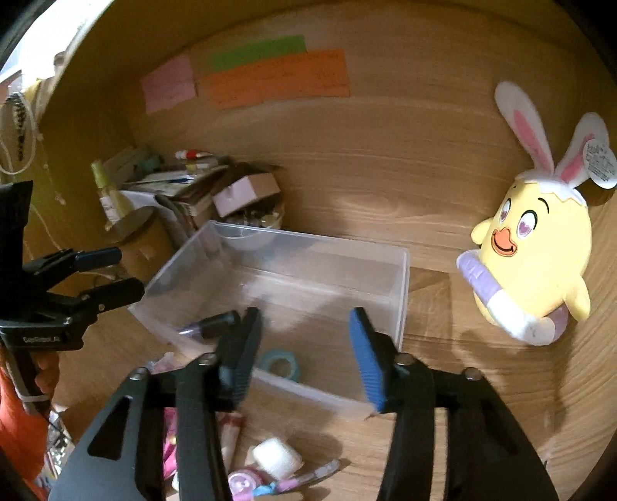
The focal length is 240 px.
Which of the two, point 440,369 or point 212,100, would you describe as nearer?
point 440,369

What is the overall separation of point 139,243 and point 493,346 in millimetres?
453

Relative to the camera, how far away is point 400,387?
0.215 ft

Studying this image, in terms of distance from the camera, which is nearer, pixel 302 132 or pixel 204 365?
pixel 204 365

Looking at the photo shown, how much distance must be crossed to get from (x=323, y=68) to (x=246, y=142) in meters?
0.16

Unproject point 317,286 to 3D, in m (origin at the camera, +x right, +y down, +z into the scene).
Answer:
(0.017, 0.038, 0.299)

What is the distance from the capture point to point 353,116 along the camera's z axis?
252 millimetres

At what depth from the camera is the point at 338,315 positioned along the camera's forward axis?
0.26m

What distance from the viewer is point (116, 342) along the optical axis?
255mm

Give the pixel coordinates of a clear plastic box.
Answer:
(309, 247)

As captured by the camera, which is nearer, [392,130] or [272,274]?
[392,130]

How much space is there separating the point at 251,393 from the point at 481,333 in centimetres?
26.4

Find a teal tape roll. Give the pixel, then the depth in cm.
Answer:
(280, 364), 22.2 cm

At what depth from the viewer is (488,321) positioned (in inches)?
7.87

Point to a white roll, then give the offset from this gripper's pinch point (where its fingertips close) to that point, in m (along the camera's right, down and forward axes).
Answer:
(278, 455), offset (-0.020, 0.109, -0.001)

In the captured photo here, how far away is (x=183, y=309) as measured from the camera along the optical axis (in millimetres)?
271

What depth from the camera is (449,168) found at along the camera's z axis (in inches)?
9.71

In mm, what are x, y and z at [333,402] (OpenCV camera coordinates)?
(19, 95, 133)

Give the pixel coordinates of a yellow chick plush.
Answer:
[536, 251]

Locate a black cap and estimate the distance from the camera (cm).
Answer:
(210,324), 23.9 cm

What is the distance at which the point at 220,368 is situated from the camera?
7.2 cm

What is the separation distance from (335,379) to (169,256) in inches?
10.92
